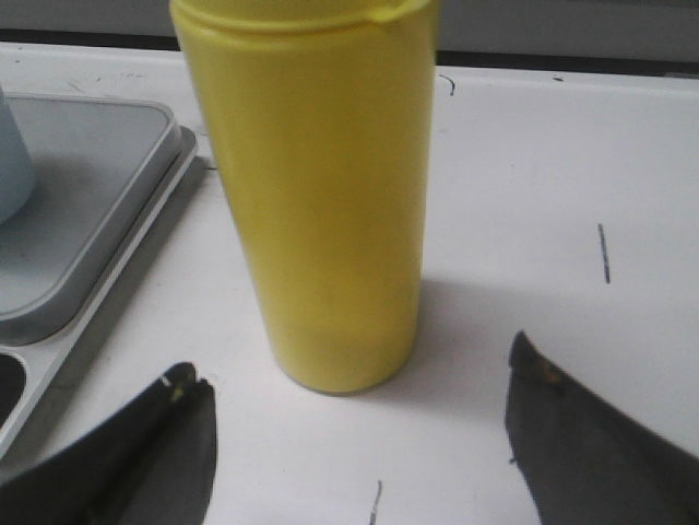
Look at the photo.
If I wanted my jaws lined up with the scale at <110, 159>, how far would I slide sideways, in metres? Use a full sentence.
Lining my fingers up with the scale at <110, 159> takes a sideways move of 0.118 metres left.
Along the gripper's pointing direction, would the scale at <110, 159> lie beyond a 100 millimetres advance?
Yes.
